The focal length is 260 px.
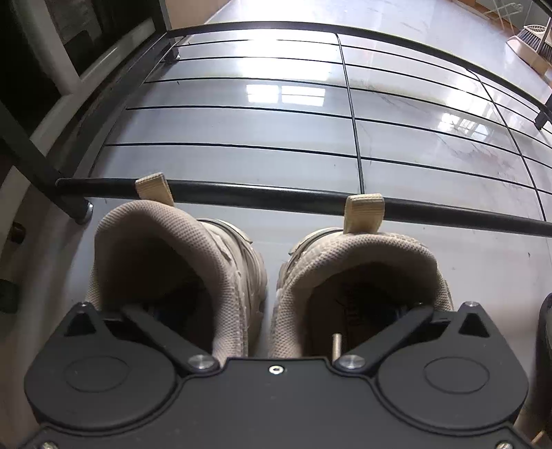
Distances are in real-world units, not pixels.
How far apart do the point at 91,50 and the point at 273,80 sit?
0.906 feet

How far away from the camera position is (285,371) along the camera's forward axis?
0.056m

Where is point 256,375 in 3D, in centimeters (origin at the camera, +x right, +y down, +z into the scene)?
(-0.5, 3.4, 5.4)

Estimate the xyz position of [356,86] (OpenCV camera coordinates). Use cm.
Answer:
(11.5, -21.1, 32.7)

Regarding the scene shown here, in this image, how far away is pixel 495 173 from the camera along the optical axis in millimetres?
272

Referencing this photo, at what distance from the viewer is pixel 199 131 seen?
0.292 metres

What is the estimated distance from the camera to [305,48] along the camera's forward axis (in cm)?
37.5

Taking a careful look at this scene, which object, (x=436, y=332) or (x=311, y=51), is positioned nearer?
(x=436, y=332)

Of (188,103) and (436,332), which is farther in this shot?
(188,103)

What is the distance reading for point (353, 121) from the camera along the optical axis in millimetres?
287

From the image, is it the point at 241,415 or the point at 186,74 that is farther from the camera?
the point at 186,74

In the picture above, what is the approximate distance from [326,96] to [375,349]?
334 millimetres

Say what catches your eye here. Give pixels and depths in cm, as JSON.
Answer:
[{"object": "pale floor", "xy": [483, 263], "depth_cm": 21.7}]

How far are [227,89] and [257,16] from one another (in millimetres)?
364

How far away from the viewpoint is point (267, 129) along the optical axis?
0.955 ft

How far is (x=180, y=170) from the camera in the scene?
0.270 metres

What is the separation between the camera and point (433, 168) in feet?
0.869

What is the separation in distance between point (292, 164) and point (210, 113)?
13.7 centimetres
